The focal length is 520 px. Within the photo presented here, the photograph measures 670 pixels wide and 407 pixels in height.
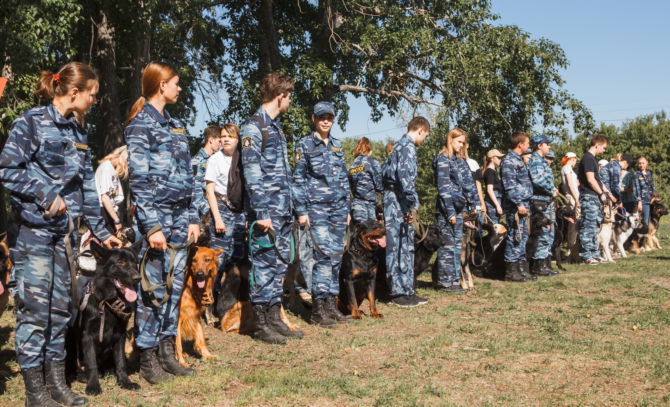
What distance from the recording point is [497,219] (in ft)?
32.8

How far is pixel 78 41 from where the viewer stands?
12031mm

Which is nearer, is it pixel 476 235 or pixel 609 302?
pixel 609 302

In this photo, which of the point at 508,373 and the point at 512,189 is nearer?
the point at 508,373

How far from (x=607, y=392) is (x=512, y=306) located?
3.14m

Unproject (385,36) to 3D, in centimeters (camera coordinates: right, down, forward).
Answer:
(131, -433, 1354)

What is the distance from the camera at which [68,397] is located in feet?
11.5

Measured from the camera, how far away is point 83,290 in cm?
409

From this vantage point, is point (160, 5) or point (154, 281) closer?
point (154, 281)

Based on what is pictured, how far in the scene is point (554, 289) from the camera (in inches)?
324

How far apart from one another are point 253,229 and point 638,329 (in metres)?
4.32

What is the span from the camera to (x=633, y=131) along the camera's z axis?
6412 centimetres

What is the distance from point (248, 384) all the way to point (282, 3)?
13957 millimetres

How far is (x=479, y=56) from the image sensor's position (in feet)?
43.6

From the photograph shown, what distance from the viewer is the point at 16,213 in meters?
3.38

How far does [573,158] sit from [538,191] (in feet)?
6.13

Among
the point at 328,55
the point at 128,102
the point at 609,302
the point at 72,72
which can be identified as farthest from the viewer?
the point at 328,55

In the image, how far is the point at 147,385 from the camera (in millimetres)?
4012

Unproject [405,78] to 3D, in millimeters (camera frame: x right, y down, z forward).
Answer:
(1980, -3528, 14672)

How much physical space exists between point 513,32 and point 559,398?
12567mm

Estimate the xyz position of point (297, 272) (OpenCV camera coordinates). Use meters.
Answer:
(-0.54, 0.99, 7.43)

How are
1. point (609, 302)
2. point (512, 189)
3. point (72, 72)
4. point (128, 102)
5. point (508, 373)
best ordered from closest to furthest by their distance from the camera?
point (72, 72) → point (508, 373) → point (609, 302) → point (512, 189) → point (128, 102)

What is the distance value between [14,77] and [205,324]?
5.60 metres
